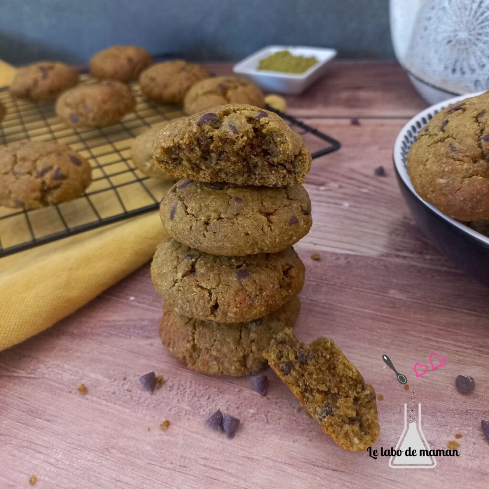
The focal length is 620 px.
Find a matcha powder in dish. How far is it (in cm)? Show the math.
Position in the image: (287, 62)
Opposite edges: (258, 64), (317, 62)
Apparent span = sqrt((317 - 258)**2 + (64 - 62)**2) = 59 px
Actual span ~ 4.9 cm
Distance from the camera = focal length * actual span / apparent span = 620 * 4.9 / 59 = 51.5 cm
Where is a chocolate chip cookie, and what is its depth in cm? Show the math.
Position in the image: (233, 147)
Opposite edges: (154, 142), (310, 154)
Apparent span = sqrt((310 - 154)**2 + (154 - 142)**2) = 156 px
Actual span ~ 5.8 cm
Distance from the camera = focal length * actual span / apparent span = 620 * 5.8 / 156 = 23.1 cm
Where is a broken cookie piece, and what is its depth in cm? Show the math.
Position in the image: (327, 388)
Opposite edges: (279, 334), (374, 441)
Apparent span = sqrt((374 - 279)**2 + (441 - 334)**2) = 143 px
Actual span ~ 5.8 cm
Distance from the camera = focal length * actual span / apparent span = 620 * 5.8 / 143 = 25.1 cm
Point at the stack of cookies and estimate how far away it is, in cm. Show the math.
Position in the image: (231, 235)
Opposite edges: (221, 372), (239, 106)
Apparent span = sqrt((239 - 221)**2 + (372 - 106)**2) = 267 px
Actual span ~ 10.7 cm
Distance from the camera = focal length * actual span / apparent span = 620 * 10.7 / 267 = 24.8 cm
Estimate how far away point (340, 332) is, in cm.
28.4
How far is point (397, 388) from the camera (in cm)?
25.8
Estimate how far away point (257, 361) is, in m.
0.267
